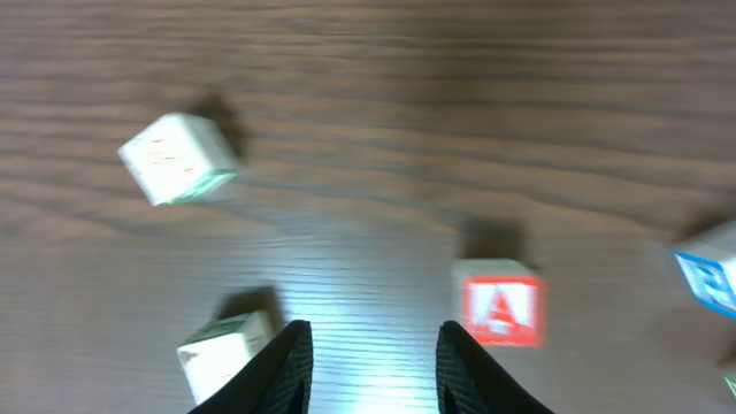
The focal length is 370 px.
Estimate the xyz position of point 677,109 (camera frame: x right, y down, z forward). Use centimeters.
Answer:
(14.1, -4.5, 17.0)

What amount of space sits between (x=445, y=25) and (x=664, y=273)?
158mm

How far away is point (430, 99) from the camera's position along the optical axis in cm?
17.9

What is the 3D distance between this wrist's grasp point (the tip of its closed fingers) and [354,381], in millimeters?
117

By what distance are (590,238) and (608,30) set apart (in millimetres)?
97

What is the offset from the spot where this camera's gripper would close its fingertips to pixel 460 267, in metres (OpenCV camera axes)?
(0.043, -0.005, 0.081)

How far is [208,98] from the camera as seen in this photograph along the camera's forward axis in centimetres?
18.8

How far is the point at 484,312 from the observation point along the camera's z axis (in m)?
0.156

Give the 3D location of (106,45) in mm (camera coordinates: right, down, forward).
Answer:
(-136, -83, 190)

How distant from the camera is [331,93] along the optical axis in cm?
18.3

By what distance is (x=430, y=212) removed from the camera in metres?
0.184

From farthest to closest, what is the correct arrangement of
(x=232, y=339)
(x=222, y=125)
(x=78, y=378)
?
1. (x=78, y=378)
2. (x=222, y=125)
3. (x=232, y=339)

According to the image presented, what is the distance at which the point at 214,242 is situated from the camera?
0.195 meters

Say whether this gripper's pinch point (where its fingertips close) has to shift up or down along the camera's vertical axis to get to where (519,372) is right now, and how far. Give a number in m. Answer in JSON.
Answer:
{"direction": "down", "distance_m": 0.050}

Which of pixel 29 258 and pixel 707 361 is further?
pixel 29 258

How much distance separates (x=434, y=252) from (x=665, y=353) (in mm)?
124

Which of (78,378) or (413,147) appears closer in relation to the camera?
(413,147)

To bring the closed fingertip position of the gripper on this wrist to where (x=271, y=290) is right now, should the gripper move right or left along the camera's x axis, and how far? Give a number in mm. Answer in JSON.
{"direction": "left", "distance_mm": 51}

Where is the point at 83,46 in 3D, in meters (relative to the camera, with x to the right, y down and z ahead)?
(-0.149, -0.083, 0.191)

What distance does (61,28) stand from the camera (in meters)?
0.191

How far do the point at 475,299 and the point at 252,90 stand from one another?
0.474ft

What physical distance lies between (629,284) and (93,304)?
0.281 meters

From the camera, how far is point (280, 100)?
185 mm

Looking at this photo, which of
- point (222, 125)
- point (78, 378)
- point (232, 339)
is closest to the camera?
point (232, 339)

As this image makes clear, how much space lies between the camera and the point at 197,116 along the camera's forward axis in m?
0.189

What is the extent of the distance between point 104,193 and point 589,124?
24.8 centimetres
